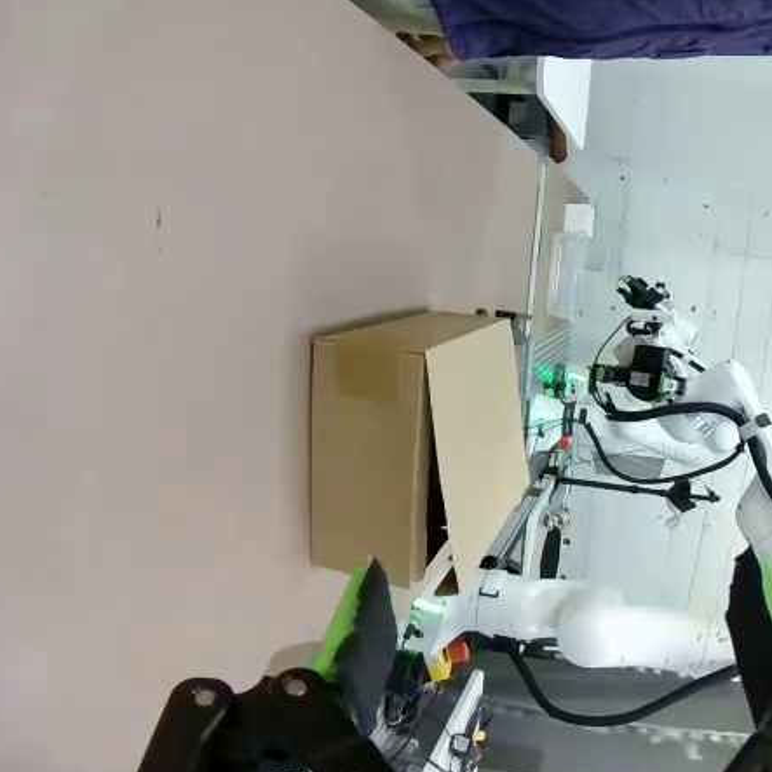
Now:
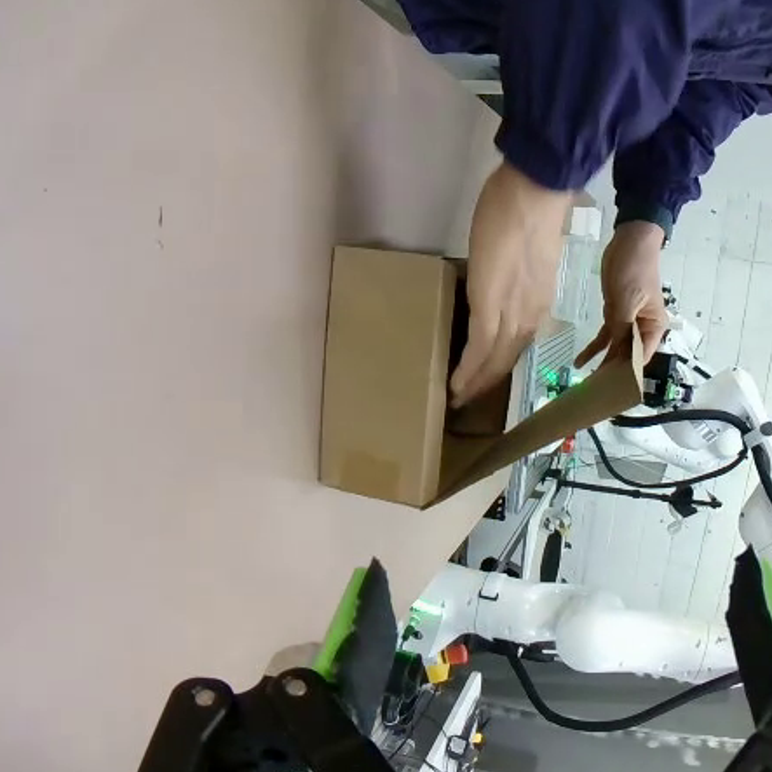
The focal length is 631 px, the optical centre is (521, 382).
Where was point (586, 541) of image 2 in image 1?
[585, 537]
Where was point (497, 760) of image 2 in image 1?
[502, 758]
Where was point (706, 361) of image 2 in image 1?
[701, 355]
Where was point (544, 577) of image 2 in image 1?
[544, 574]
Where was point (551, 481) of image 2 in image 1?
[549, 478]
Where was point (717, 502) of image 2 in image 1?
[715, 496]
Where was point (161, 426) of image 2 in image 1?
[162, 427]
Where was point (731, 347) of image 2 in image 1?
[726, 342]
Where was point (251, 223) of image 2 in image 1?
[248, 225]
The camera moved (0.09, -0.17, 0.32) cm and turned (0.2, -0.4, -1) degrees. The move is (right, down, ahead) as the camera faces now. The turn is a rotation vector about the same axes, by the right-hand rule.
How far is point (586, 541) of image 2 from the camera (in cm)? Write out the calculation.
Match in image 1: (585, 537)
Lens distortion: small
Corrected for the turn = (585, 537) rotated by (-0.2, 0.4, 1) degrees = (587, 541)
Disparity in x = 587 - 586 = 1 px, too small to triangulate
Depth ≈ 368.0 cm
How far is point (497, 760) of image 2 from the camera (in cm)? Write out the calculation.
Match in image 1: (502, 758)
Lens distortion: too large to triangulate
Depth ≈ 294.9 cm
